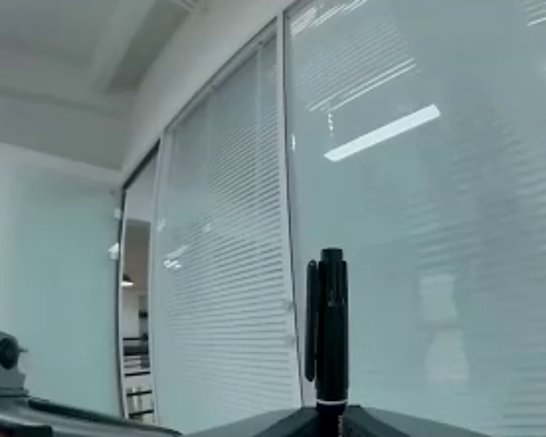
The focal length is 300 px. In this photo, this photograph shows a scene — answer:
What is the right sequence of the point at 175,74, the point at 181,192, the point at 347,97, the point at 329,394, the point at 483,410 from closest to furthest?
1. the point at 329,394
2. the point at 483,410
3. the point at 347,97
4. the point at 181,192
5. the point at 175,74

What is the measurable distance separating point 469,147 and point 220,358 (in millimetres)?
1004

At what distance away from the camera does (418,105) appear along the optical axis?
63.0cm

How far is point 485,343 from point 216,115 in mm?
1388

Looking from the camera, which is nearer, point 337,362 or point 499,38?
point 337,362

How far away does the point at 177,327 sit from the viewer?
4.292 ft

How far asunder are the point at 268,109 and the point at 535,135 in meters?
0.88

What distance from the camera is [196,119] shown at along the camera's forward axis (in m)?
1.60

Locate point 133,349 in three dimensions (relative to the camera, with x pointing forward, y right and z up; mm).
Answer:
(2200, -1128, -978)

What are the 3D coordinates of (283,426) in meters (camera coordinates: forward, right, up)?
(0.088, 0.001, -0.070)

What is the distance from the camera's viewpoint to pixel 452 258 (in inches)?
19.77

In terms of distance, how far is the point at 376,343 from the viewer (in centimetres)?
58.7

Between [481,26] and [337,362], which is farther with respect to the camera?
[481,26]

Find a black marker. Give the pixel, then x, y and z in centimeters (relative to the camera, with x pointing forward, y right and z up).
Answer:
(329, 406), at (8.9, 1.7, -6.4)

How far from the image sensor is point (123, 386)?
2.04 m

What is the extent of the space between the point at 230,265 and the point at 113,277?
1.71 meters

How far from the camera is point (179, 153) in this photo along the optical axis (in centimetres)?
168.3

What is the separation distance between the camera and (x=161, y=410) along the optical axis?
4.426 feet
